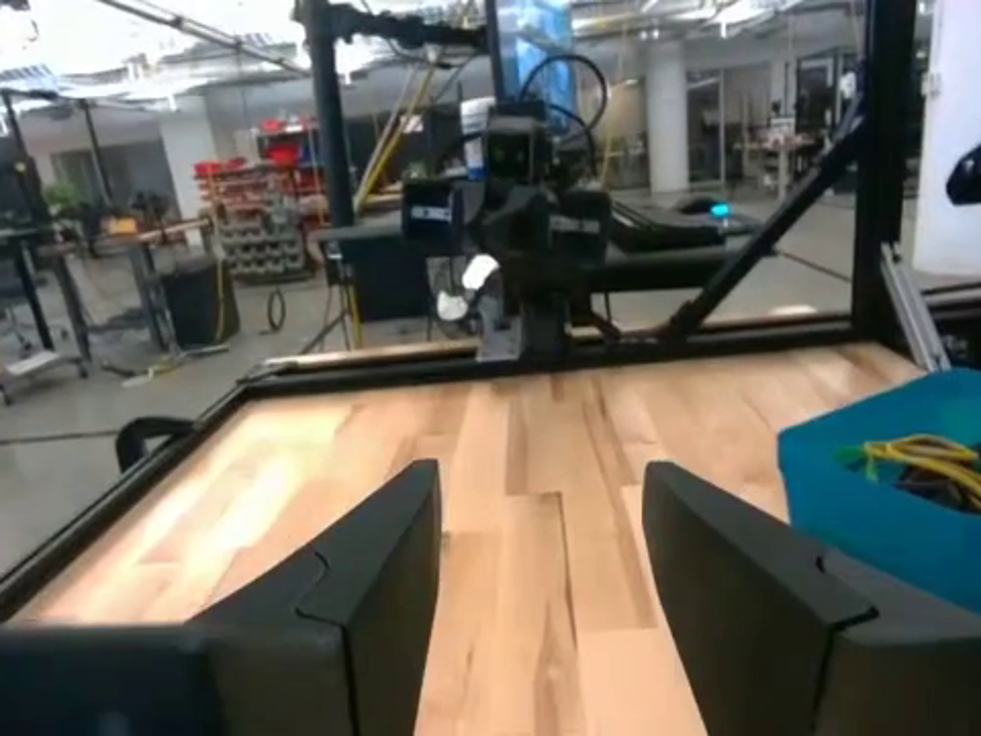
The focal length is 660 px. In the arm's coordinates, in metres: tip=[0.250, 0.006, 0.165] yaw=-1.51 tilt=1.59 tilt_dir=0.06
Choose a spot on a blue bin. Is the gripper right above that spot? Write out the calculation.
Blue bin: at (979, 561)
Spot straight below the gripper: below the image
Offset right in the image ≈ 0.187 m
Offset up in the image ≈ 0.141 m
Image right, in the arm's axes = (cos(yaw), sin(yaw)) = (cos(-1.51), sin(-1.51)) = (0.061, -0.998)
Image up, in the arm's axes = (-sin(yaw), cos(yaw)) = (0.998, 0.061)
Move = offset right × image right + offset up × image up = 0.187 × (0.061, -0.998) + 0.141 × (0.998, 0.061) = (0.152, -0.178) m
Target = tip + move = (0.250, 0.006) + (0.152, -0.178) = (0.402, -0.172) m
Length of the move = √(0.152² + (-0.178)²) = 0.234 m
Lined up (within 0.02 m)? 0.234 ≥ 0.02, so no
